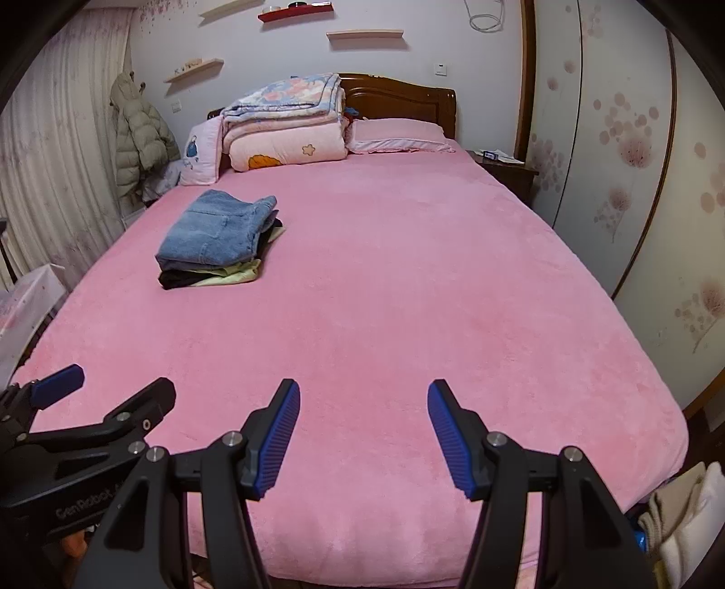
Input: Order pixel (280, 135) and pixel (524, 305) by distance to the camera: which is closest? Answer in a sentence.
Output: The nearer to the camera, of pixel (280, 135) and pixel (524, 305), is pixel (524, 305).
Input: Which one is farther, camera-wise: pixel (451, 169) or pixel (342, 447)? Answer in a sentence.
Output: Of pixel (451, 169) and pixel (342, 447), the camera is farther from pixel (451, 169).
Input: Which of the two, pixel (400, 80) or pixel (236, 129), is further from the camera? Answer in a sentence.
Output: From the camera's viewpoint, the farther of pixel (400, 80) and pixel (236, 129) is pixel (400, 80).
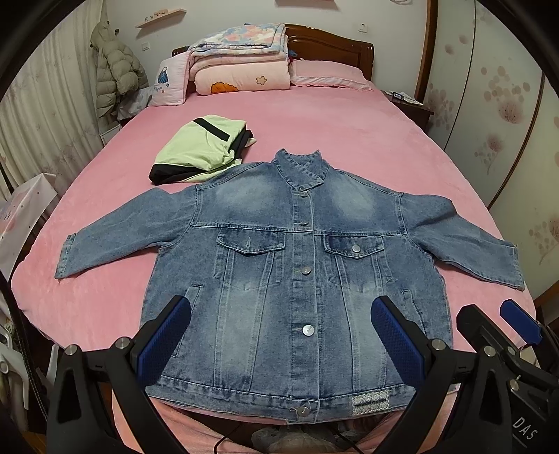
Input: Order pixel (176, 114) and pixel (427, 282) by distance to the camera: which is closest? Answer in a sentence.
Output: The nearer to the camera, of pixel (176, 114) and pixel (427, 282), is pixel (427, 282).
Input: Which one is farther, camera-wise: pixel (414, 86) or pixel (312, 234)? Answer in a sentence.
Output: Of pixel (414, 86) and pixel (312, 234), the camera is farther from pixel (414, 86).
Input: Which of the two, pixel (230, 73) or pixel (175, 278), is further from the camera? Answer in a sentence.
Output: From the camera's viewpoint, the farther of pixel (230, 73) and pixel (175, 278) is pixel (230, 73).
